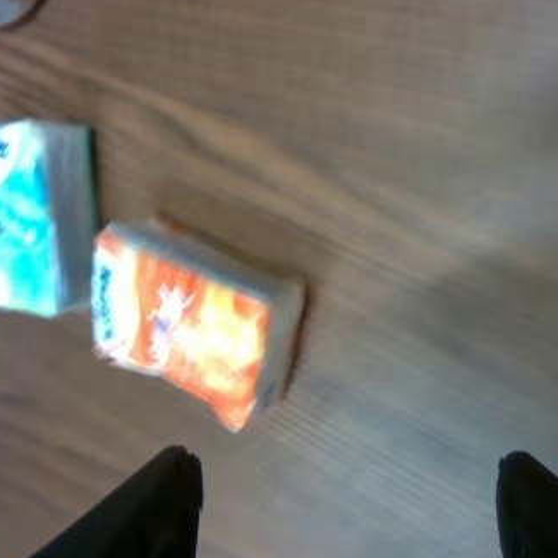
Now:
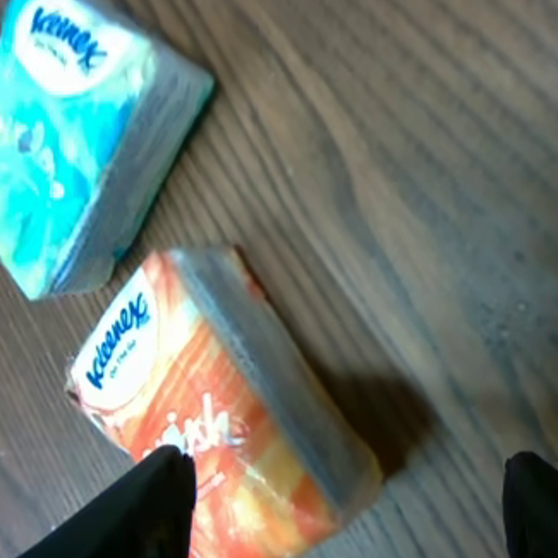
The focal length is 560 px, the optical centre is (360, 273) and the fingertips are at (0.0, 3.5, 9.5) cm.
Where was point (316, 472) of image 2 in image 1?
[242, 289]
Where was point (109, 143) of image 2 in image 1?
[40, 191]
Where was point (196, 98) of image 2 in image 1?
[81, 143]
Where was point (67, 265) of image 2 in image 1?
[61, 282]
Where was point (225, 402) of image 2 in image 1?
[171, 285]
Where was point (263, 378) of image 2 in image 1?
[189, 261]
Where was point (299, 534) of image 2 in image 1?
[255, 329]
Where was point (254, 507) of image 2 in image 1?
[221, 333]
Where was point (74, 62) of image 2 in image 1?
out of view
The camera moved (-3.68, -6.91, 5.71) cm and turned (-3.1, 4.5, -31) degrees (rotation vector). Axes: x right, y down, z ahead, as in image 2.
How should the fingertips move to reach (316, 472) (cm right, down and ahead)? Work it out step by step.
In image 1: (242, 289)
Lens distortion: small
Corrected for the turn = (242, 289) rotated by (3.1, -4.5, 31) degrees = (214, 184)
Parallax in y = 184 - 472 = -288 px
Pixels from centre = 184 - 273 = -89 px
Depth = (focal length * move down - pixels from centre * move ahead) / parallax = (560 * (-6.91) - (-89) * 5.71) / (-288) = (-3869.6 - (-508.19)) / (-288) = -3361.41 / (-288) = 11.7 cm
Right of the camera = (x - centre x) * depth / focal length = (316 - 360) * 11.7 / 560 = -0.9 cm
Down from the camera = (y - centre y) * depth / focal length = (472 - 273) * 11.7 / 560 = 4.2 cm
Offset = (right, down, depth) - fingertips = (-0.9, 4.2, 11.7) - (0.0, 3.5, 9.5) = (-0.9, 0.7, 2.2) cm
Between the fingers? no
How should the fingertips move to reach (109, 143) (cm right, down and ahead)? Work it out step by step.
In image 1: (40, 191)
Lens distortion: small
Corrected for the turn = (40, 191) rotated by (3.1, -4.5, 31) degrees = (78, -19)
Parallax in y = -19 - 143 = -162 px
Pixels from centre = -19 - 273 = -292 px
Depth = (focal length * move down - pixels from centre * move ahead) / parallax = (560 * (-6.91) - (-292) * 5.71) / (-162) = (-3869.6 - (-1667.32)) / (-162) = -2202.28 / (-162) = 13.6 cm
Right of the camera = (x - centre x) * depth / focal length = (109 - 360) * 13.6 / 560 = -6.1 cm
Down from the camera = (y - centre y) * depth / focal length = (143 - 273) * 13.6 / 560 = -3.2 cm
Offset = (right, down, depth) - fingertips = (-6.1, -3.2, 13.6) - (0.0, 3.5, 9.5) = (-6.1, -6.7, 4.1) cm
Between the fingers? no
